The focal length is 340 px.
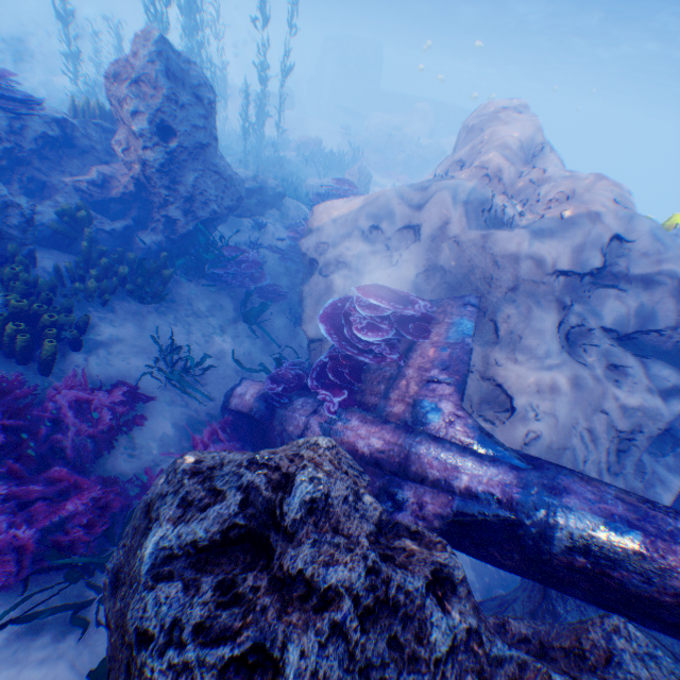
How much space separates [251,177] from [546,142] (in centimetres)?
902

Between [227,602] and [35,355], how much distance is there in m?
5.35

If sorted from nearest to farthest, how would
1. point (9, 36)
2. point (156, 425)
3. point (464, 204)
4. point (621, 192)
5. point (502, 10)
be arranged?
point (156, 425), point (464, 204), point (621, 192), point (502, 10), point (9, 36)

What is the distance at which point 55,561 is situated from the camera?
3.16 metres

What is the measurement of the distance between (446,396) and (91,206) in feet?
28.3

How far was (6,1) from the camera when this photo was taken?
1182 inches

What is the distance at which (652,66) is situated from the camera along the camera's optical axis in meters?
29.6

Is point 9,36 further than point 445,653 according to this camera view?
Yes

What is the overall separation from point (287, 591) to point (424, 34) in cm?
5451

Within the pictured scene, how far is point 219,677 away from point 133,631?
50 centimetres

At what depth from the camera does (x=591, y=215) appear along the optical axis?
559cm

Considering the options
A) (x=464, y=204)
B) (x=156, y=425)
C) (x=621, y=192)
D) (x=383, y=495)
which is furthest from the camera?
(x=621, y=192)

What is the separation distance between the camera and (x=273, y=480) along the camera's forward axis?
2.28 m

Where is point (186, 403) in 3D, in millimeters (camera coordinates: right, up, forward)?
(-2780, -1145, 6156)

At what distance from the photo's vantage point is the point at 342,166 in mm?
21297

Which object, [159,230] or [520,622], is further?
[159,230]

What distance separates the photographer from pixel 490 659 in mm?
1655

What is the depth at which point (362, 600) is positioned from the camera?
171 centimetres

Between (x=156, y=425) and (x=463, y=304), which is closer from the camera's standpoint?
(x=463, y=304)

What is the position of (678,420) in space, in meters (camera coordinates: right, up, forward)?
(5.48, -1.30, 5.50)

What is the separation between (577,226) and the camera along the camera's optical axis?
18.2ft

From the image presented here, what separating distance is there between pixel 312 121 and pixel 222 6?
48.1 m

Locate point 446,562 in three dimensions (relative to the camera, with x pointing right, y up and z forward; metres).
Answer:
(0.64, -1.33, 2.03)
